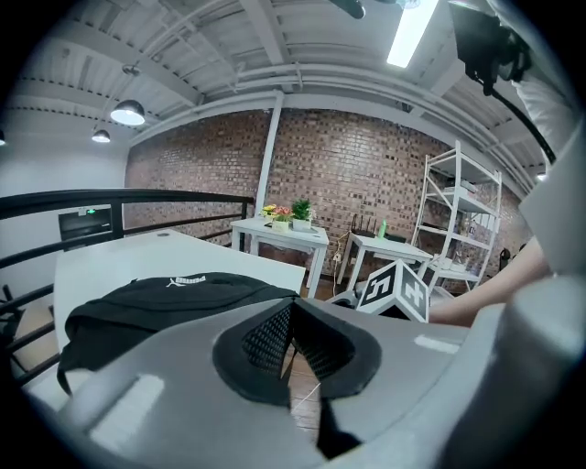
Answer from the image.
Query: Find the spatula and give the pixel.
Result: I can't tell, because I don't see any spatula.
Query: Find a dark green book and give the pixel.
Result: I don't see the dark green book anywhere in the frame.
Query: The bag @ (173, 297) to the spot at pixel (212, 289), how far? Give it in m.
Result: Best guess: 0.08 m.
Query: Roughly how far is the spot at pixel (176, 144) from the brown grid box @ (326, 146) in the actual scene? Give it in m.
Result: I can't see the brown grid box here.
